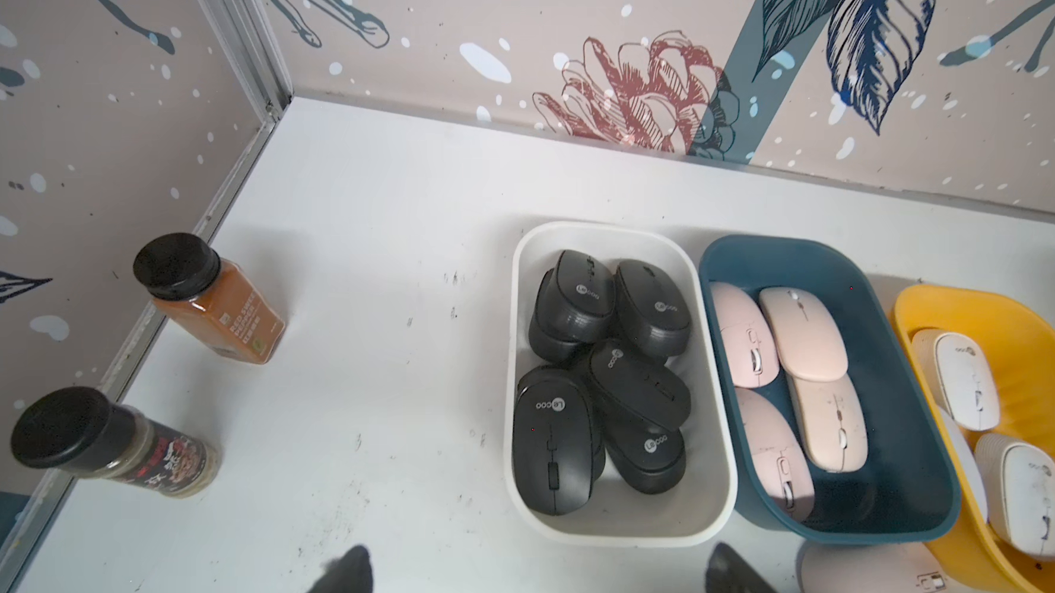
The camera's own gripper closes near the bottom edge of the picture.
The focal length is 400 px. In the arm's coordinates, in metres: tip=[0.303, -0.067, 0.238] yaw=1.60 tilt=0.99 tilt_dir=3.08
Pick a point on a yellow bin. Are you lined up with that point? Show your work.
Yellow bin: at (980, 574)
Spot straight below the gripper: (494, 572)
Error right in the picture ≈ 0.348 m
Error up in the picture ≈ -0.001 m
Picture right, in the arm's axes = (cos(yaw), sin(yaw)) = (cos(1.60), sin(1.60)) = (-0.029, 1.000)
Picture up, in the arm's axes = (-sin(yaw), cos(yaw)) = (-1.000, -0.029)
Move = error right * picture right + error up * picture up = 0.348 * (-0.029, 1.000) + (-0.001) * (-1.000, -0.029) = (-0.009, 0.348) m
Goal = tip + move = (0.303, -0.067) + (-0.009, 0.348) = (0.294, 0.281) m
Length of the move = sqrt((-0.009)^2 + 0.348^2) = 0.348 m
Lined up (within 0.02 m)? 0.348 >= 0.02, so no
